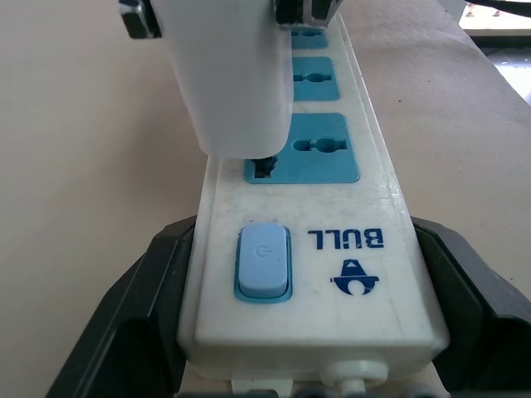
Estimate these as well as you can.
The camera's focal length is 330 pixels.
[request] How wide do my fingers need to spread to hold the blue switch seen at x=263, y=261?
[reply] About 0.5 in.
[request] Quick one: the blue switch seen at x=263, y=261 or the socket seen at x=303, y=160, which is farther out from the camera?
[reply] The socket.
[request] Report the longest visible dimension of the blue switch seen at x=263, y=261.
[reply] About 0.7 in.
